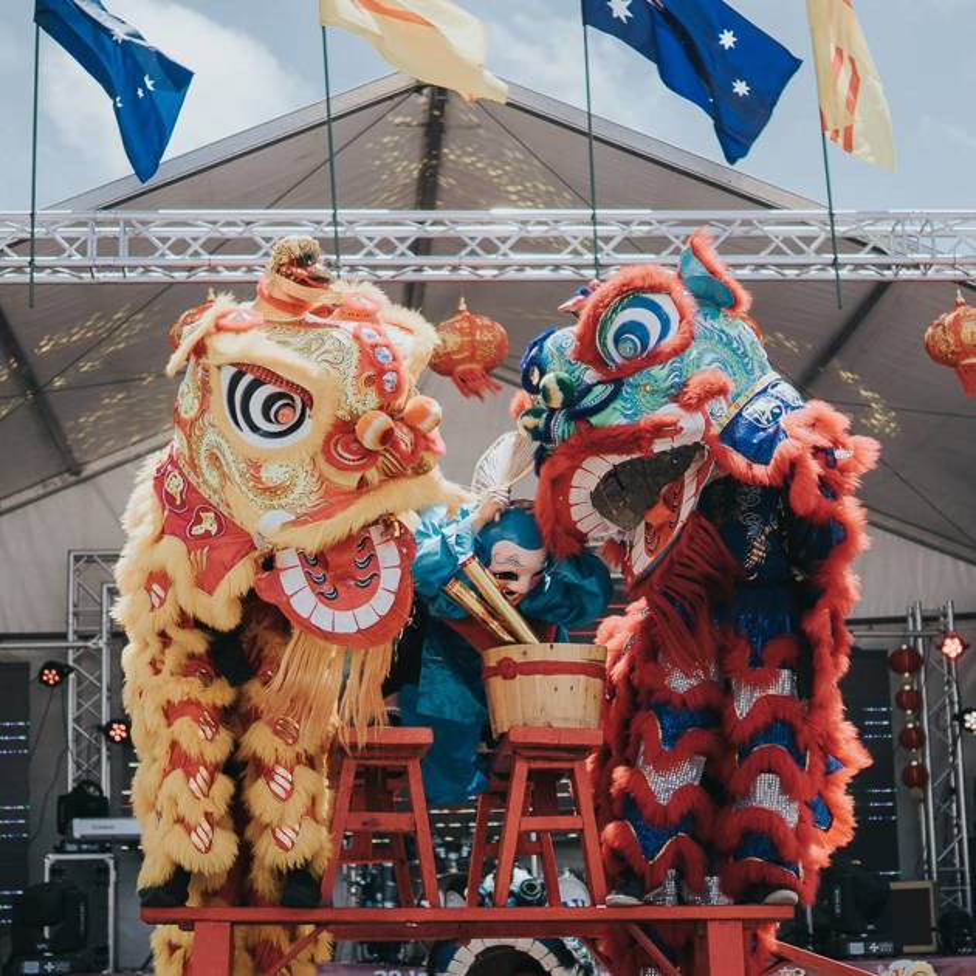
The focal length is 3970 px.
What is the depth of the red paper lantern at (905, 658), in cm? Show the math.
Opposite edges: (889, 660), (922, 660)
Real size ≈ 18.5 cm
Size in pixels = 922 − 889 = 33 px
Distance from the camera = focal length × real size ÷ size in pixels = 3970 × 18.5 ÷ 33 = 2225.6 cm
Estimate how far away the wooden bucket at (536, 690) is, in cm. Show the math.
Opposite edges: (484, 685), (604, 685)
Real size ≈ 26.6 cm
Size in pixels = 604 − 484 = 120 px
Distance from the camera = focal length × real size ÷ size in pixels = 3970 × 26.6 ÷ 120 = 880.0 cm
